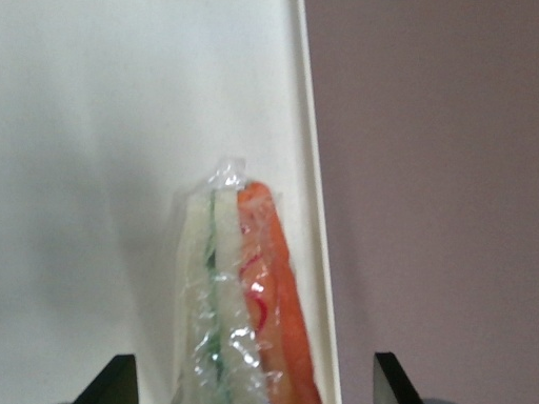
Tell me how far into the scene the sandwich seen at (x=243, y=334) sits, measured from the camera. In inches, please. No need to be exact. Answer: About 6 inches
